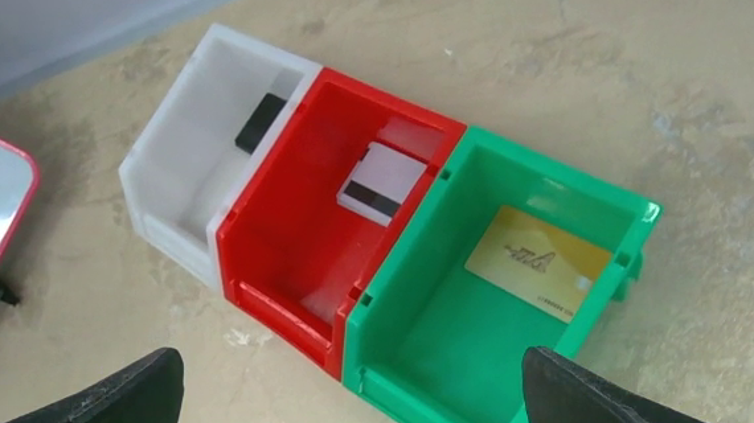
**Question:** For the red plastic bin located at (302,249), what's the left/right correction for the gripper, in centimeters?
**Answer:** Left 4.2 cm.

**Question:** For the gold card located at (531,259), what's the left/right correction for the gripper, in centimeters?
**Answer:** Right 11.9 cm.

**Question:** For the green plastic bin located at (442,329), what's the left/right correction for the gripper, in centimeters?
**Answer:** Right 6.1 cm.

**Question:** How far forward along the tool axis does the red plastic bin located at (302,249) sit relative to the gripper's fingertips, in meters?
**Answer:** 0.234 m.

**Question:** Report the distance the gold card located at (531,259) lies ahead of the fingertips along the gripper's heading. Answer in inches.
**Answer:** 7.1 in.

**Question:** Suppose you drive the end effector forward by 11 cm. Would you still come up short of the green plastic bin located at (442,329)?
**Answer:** Yes.

